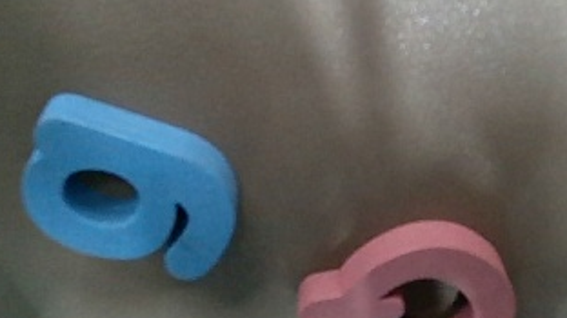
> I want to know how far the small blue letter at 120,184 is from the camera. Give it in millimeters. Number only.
113
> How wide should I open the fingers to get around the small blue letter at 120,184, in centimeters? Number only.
3.2
